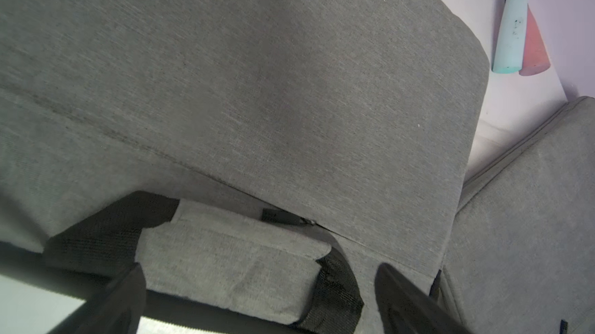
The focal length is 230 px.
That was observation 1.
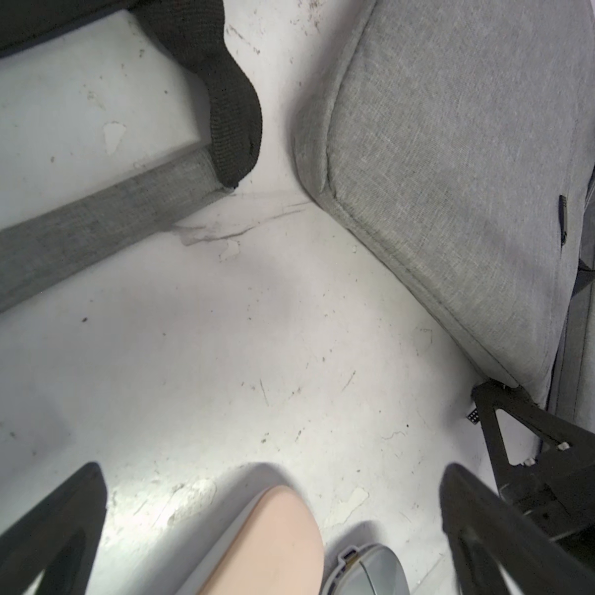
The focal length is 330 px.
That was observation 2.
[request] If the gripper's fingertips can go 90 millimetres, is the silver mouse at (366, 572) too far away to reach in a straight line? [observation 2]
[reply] Yes
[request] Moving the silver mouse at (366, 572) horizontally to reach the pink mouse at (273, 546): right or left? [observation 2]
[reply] Left
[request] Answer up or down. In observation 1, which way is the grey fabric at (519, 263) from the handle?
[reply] Down
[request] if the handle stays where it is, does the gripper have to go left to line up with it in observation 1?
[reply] No
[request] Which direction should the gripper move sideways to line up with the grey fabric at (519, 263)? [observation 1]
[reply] Right
